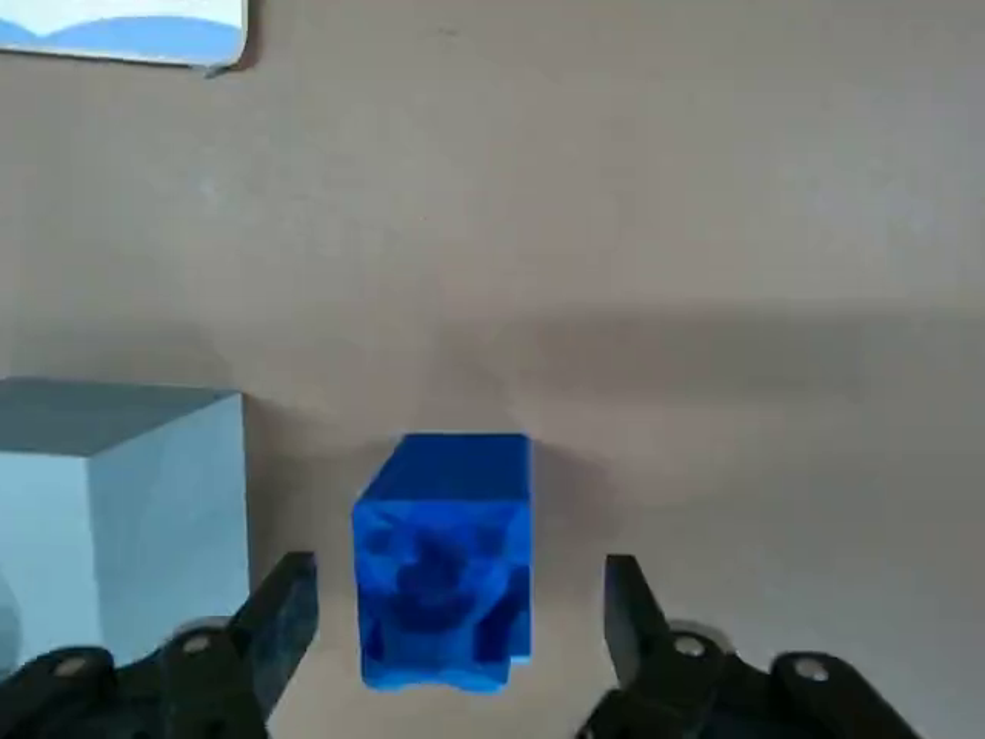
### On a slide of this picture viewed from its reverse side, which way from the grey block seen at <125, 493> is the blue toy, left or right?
left

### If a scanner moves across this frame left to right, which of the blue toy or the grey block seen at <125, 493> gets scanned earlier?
the grey block

